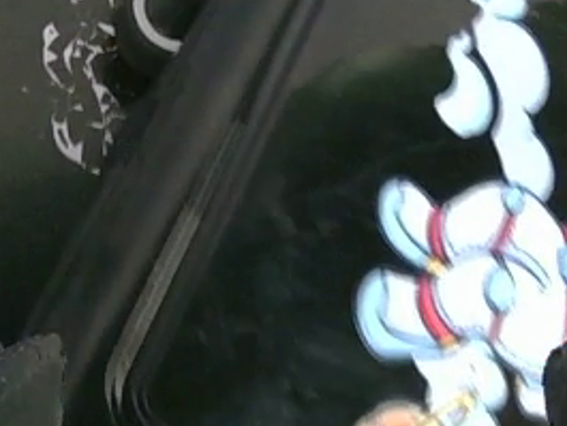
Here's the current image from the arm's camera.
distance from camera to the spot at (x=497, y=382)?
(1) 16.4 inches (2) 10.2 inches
(2)
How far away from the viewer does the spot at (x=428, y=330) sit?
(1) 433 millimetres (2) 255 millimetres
(2)
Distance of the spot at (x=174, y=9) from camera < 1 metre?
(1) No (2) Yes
(2)
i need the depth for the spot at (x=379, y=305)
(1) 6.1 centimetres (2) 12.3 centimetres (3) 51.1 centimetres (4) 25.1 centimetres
(4)
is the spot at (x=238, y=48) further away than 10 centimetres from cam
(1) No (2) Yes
(2)
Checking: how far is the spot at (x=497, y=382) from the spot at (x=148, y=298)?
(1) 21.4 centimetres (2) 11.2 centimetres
(2)
